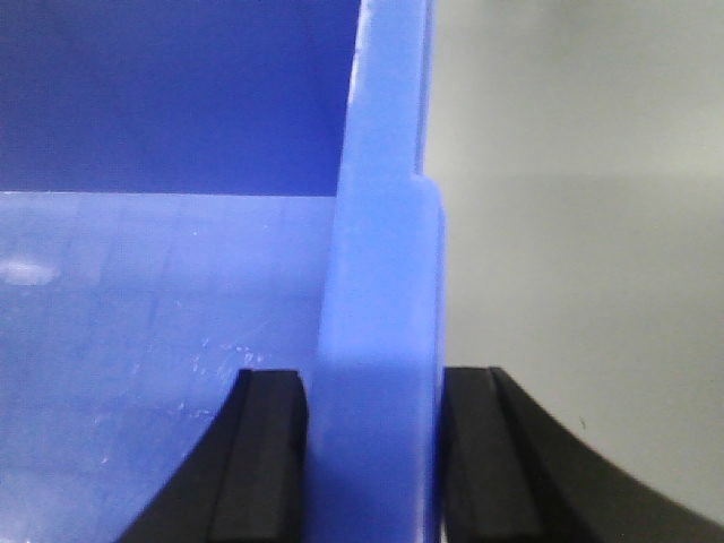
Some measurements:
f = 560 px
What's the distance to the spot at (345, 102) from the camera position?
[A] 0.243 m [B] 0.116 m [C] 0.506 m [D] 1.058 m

[A]

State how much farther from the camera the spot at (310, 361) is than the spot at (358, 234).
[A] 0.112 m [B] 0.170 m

[B]

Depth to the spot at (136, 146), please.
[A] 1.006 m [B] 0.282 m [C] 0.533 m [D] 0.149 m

[B]

